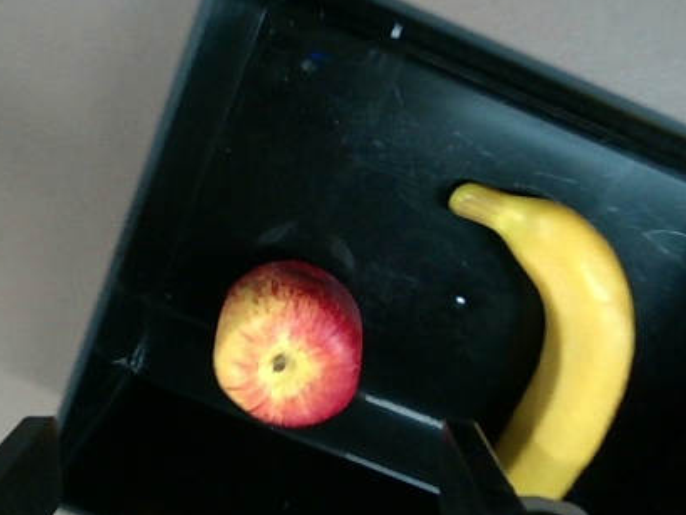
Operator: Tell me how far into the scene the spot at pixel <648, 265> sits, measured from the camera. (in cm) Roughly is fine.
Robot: Its depth is about 35 cm.
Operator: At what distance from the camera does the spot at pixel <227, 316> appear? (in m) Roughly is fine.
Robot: 0.29 m from the camera.
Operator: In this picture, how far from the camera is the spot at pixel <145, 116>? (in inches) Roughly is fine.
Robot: Approximately 13 in.
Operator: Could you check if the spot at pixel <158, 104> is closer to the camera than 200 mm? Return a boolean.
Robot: False
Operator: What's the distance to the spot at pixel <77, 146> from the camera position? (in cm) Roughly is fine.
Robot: Estimated at 32 cm.
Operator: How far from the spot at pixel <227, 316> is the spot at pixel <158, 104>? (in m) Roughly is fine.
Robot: It comes to 0.11 m.
